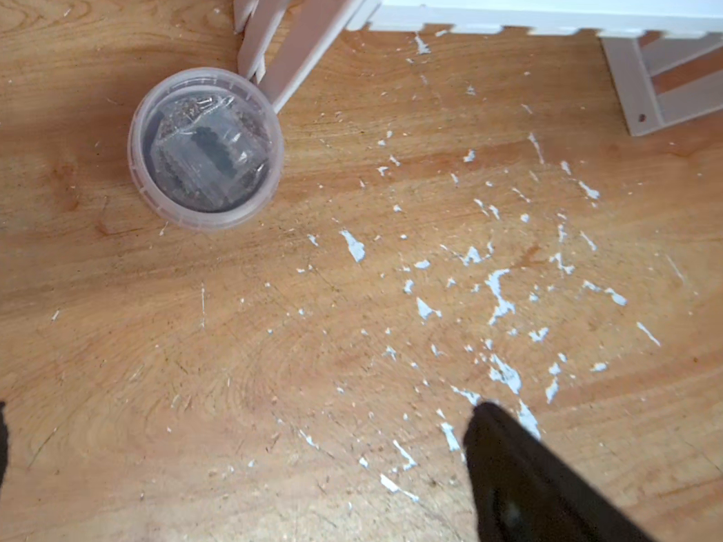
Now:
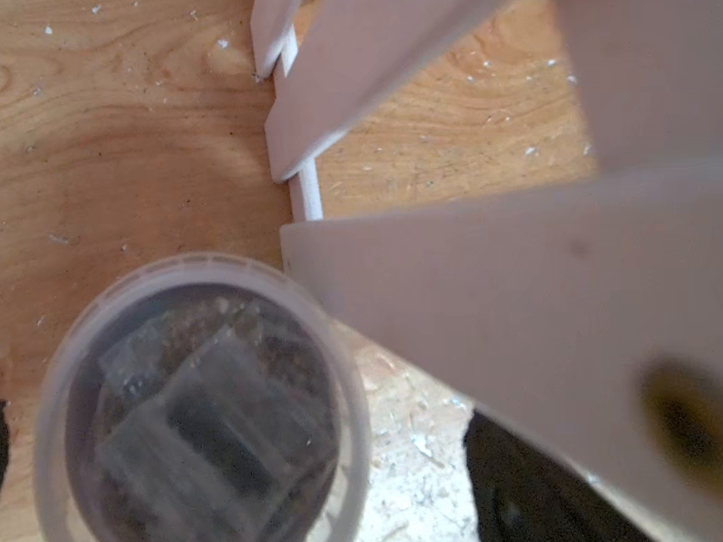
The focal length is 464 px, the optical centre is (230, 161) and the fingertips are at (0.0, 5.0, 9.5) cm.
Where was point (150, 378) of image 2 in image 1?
[185, 119]
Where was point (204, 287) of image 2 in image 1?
[212, 84]
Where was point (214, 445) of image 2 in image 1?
[212, 151]
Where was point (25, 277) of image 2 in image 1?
[89, 118]
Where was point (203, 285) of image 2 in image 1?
[212, 82]
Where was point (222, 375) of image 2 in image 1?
[218, 122]
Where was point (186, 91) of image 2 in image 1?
[193, 32]
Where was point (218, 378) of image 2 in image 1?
[216, 123]
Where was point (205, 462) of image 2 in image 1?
[207, 158]
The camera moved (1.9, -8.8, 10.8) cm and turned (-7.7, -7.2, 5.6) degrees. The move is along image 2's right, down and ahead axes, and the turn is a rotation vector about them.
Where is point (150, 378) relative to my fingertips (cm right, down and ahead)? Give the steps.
Match in image 1: (185, 119)
Lens distortion: small
Corrected for the turn = (185, 119) rotated by (7.7, 7.2, -5.6) degrees = (236, 57)
Disparity in y = 57 - 378 = -321 px
Pixels from centre = 57 - 161 = -104 px
Depth = (focal length * move down - pixels from centre * move ahead) / disparity = (464 * (-8.8) - (-104) * 10.8) / (-321) = (-4083.2 - (-1123.2)) / (-321) = -2960 / (-321) = 9.2 cm
Right of the camera ~ -1.6 cm
Down from the camera ~ 4.0 cm
From the fingertips = (right, down, depth) - fingertips = (-1.6, 4.0, 9.2) - (0.0, 5.0, 9.5) = (-1.6, -1.0, -0.3) cm
Would closing now pinch that exact spot? maybe
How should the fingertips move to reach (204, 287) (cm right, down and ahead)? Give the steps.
Match in image 1: (212, 84)
Lens distortion: small
Corrected for the turn = (212, 84) rotated by (7.7, 7.2, -5.6) degrees = (260, 17)
Disparity in y = 17 - 287 = -270 px
Pixels from centre = 17 - 161 = -144 px
Depth = (focal length * move down - pixels from centre * move ahead) / disparity = (464 * (-8.8) - (-144) * 10.8) / (-270) = (-4083.2 - (-1555.2)) / (-270) = -2528 / (-270) = 9.4 cm
Right of the camera = (x - centre x) * depth / focal length = (204 - 230) * 9.4 / 464 = -0.5 cm
Down from the camera = (y - centre y) * depth / focal length = (287 - 161) * 9.4 / 464 = 2.6 cm
From the fingertips = (right, down, depth) - fingertips = (-0.5, 2.6, 9.4) - (0.0, 5.0, 9.5) = (-0.5, -2.4, -0.1) cm
Would closing now pinch that exact spot? no
